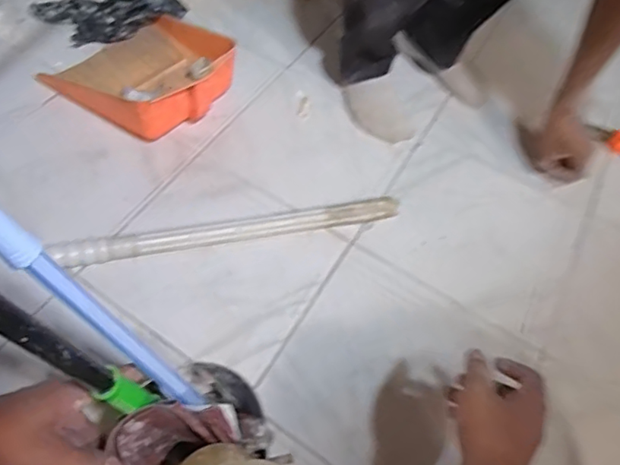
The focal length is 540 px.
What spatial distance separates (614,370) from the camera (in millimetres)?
875

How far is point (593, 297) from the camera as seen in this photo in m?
0.93

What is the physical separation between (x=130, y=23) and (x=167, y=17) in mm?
79

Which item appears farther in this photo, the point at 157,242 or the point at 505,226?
the point at 505,226

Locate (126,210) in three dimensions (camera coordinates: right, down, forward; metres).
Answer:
(-0.303, -0.037, 0.854)

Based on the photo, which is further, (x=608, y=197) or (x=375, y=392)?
(x=608, y=197)

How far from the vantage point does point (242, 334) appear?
76.0 cm

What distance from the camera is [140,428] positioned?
0.51 meters

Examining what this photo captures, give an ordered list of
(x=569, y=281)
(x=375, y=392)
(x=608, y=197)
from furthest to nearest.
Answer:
(x=608, y=197)
(x=569, y=281)
(x=375, y=392)

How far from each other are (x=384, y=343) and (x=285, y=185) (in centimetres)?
30.7

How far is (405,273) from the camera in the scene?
0.87 metres

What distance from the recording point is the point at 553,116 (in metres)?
0.96

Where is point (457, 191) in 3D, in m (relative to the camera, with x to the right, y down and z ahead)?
(0.253, -0.079, 0.998)

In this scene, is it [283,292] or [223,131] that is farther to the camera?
[223,131]

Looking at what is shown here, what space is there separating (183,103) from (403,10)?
0.38m

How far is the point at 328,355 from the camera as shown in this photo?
0.78m

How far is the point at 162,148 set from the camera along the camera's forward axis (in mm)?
905

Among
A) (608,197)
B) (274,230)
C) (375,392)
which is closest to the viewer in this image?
(375,392)

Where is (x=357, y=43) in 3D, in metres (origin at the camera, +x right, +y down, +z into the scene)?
(0.079, -0.328, 0.920)

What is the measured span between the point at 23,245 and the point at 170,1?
2.836 ft

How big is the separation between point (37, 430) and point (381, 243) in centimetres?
57.6

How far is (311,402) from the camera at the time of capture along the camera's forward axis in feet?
2.41

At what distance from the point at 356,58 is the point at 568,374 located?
0.59 metres
